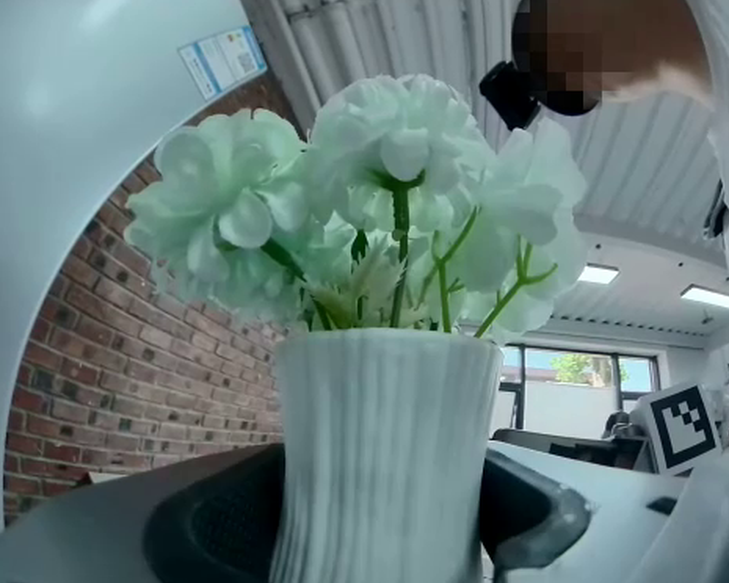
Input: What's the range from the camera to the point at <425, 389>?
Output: 6.6 centimeters
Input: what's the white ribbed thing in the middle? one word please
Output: vase
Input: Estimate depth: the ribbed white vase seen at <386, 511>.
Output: 5.6 centimeters
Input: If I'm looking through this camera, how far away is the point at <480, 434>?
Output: 7.0 centimeters
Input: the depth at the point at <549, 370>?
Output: 276.7 centimeters
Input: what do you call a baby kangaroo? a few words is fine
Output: it's called a joey
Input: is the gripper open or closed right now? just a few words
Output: open, around something
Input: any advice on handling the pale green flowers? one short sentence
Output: hold whatever they're standing in rather than the petals, so they don't get crushed or pulled out.
